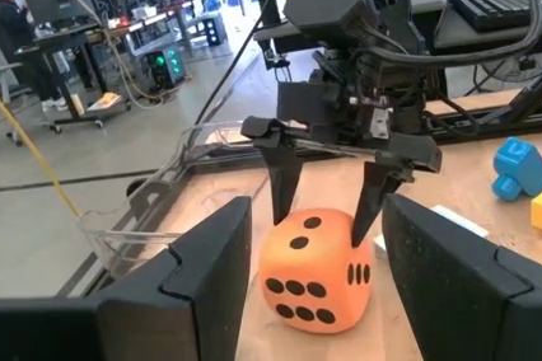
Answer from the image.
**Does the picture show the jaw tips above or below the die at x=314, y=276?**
above

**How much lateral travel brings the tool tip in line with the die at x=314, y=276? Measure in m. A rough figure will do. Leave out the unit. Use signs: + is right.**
0.02

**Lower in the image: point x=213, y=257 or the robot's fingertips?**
point x=213, y=257

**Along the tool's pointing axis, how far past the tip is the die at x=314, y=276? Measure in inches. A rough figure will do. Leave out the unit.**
7

